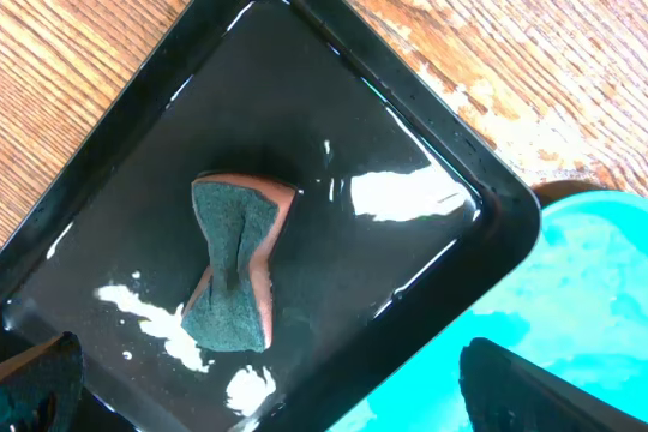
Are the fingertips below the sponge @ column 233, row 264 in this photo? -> Yes.
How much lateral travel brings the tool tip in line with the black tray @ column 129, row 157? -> 8.0 cm left to line up with the black tray @ column 129, row 157.
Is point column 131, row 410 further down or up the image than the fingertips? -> In the image, point column 131, row 410 appears further down.
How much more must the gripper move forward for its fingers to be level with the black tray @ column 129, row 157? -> Approximately 13.9 cm.
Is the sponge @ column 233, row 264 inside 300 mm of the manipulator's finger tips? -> Yes.
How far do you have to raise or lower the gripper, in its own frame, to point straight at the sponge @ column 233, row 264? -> The TCP, moving up or down in gripper coordinates to center on the sponge @ column 233, row 264, needs to go 3.9 cm down.
